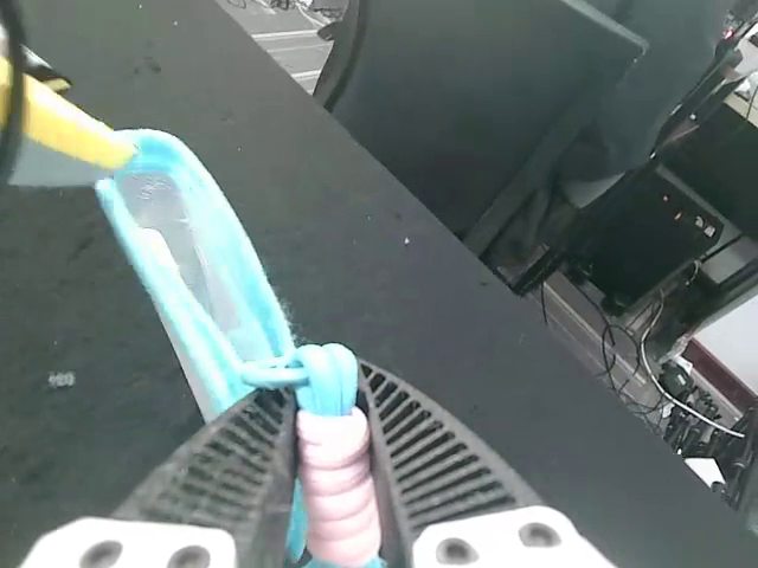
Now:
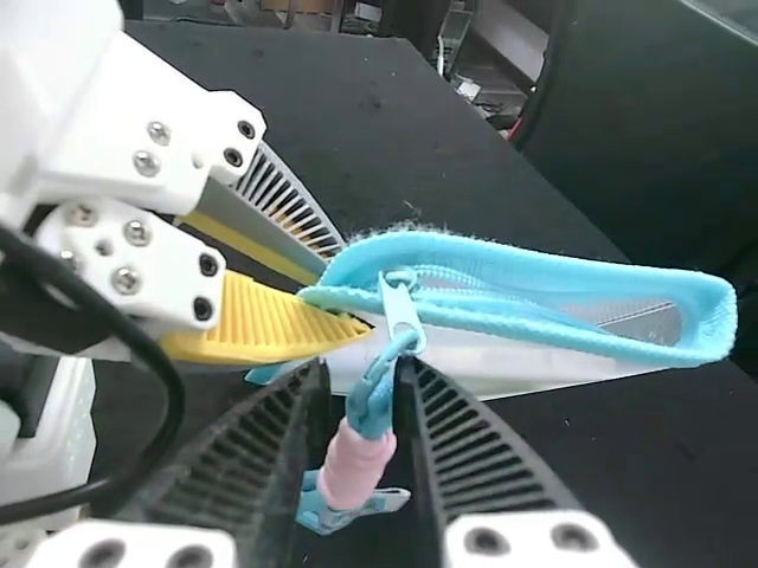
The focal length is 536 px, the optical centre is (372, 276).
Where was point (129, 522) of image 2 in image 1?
on the gripper
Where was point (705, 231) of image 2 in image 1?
[513, 157]
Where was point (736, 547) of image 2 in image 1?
hidden
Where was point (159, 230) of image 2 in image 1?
out of view
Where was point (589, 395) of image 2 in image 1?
hidden
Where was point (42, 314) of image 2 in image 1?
out of view
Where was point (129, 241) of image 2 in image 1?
out of view
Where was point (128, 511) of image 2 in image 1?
on the gripper
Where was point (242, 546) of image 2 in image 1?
on the gripper
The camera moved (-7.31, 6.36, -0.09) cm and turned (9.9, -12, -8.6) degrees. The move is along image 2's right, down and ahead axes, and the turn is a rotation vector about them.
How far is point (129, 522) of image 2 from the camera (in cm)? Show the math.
Match in image 1: it moves with the camera, so can't triangulate
Depth ≈ 7.7 cm
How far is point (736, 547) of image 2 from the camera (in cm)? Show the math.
Match in image 1: hidden, so can't triangulate
Depth ≈ 32.4 cm
